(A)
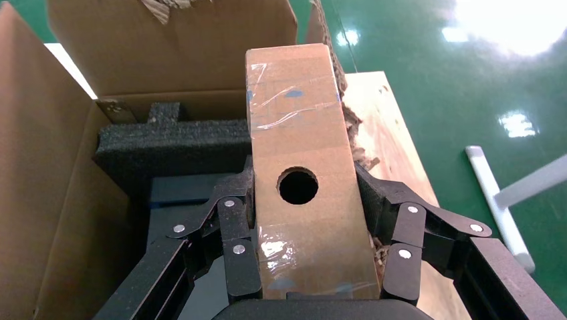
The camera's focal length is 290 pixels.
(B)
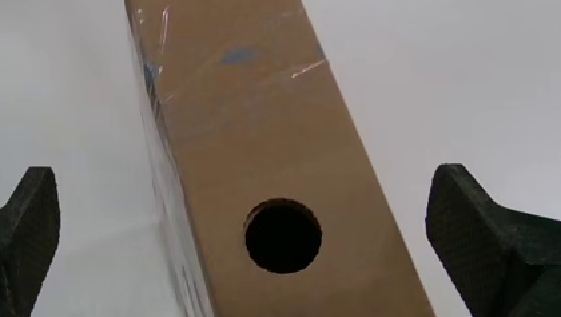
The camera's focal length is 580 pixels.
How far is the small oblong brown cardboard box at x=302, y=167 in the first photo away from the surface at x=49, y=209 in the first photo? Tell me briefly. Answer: About 34.4 centimetres.
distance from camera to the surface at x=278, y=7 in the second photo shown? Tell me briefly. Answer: Around 17.6 centimetres.
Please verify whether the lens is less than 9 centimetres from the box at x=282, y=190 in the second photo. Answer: No
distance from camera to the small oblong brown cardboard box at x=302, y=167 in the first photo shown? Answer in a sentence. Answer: It's about 14.4 centimetres away.
